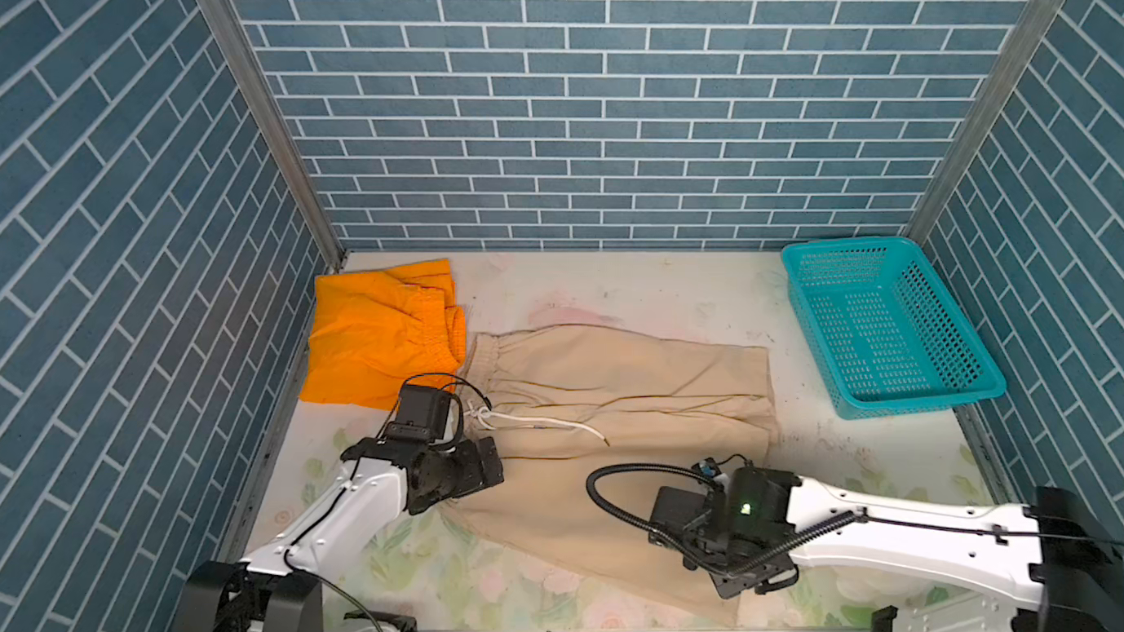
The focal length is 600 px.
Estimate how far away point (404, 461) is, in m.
0.621
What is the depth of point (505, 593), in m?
0.825
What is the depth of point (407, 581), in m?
0.836
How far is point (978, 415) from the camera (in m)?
1.056
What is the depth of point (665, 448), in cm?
94.4
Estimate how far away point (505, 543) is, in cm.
85.8
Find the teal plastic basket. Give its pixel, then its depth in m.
(885, 341), 1.107 m
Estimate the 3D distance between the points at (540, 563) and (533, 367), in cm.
33.3
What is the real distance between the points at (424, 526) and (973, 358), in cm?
90.1
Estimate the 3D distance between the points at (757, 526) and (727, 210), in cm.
79.5
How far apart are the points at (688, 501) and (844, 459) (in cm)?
46.3
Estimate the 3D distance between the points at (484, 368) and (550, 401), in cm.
13.3
